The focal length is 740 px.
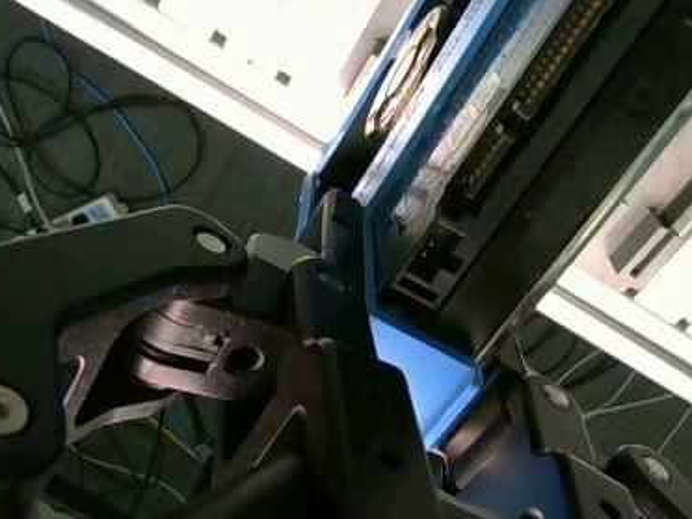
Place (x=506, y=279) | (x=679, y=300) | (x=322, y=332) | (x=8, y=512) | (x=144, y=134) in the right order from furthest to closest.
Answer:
(x=144, y=134) > (x=679, y=300) > (x=506, y=279) > (x=322, y=332) > (x=8, y=512)

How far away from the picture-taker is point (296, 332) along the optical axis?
107 mm

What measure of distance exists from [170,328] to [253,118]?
1.061ft

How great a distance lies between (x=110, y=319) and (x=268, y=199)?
127.5 cm

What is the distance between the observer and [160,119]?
1314 millimetres

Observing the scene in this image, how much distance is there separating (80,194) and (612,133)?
54.16 inches

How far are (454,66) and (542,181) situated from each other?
3.1cm

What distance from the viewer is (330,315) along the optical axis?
0.356 feet

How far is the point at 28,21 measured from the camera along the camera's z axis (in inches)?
49.68

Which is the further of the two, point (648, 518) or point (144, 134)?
point (144, 134)

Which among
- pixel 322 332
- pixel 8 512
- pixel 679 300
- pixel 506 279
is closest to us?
pixel 8 512

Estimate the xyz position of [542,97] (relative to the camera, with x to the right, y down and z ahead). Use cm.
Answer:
(3.3, -2.7, 12.8)

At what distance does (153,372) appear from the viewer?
11.3 centimetres

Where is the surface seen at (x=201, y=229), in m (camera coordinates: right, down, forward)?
(-0.022, -0.004, 0.112)

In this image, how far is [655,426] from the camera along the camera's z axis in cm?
148.9

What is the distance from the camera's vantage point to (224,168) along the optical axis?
4.398 ft

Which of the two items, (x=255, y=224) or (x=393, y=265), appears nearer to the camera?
(x=393, y=265)

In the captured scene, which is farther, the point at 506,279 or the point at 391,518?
the point at 506,279

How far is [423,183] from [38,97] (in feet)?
4.355

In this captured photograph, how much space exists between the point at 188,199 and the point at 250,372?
4.234 ft

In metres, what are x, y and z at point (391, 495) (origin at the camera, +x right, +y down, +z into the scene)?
(0.005, 0.026, 0.078)

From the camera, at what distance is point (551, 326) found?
1.410 metres

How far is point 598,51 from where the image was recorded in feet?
0.407
